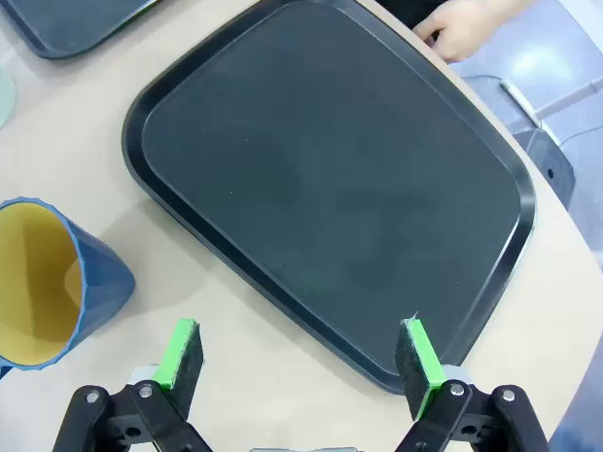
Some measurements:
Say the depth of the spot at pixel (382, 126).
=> ~295mm.
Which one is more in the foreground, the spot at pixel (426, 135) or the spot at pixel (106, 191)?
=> The spot at pixel (106, 191).
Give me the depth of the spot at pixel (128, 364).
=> ~227mm.
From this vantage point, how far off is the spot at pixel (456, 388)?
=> ~89mm.
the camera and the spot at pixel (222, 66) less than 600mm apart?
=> Yes.
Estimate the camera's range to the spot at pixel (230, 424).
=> ~237mm.
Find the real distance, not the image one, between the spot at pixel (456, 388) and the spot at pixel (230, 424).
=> ~207mm.
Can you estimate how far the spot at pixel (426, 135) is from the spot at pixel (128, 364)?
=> ~317mm.
